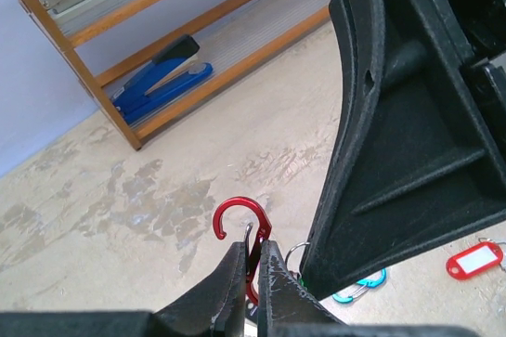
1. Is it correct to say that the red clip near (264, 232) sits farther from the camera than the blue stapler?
No
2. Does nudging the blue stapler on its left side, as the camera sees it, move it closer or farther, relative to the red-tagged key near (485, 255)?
Closer
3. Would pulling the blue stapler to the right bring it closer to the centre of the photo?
Yes
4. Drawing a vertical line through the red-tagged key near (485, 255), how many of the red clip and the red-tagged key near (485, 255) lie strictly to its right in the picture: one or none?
None
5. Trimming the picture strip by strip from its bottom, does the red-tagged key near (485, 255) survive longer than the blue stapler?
No
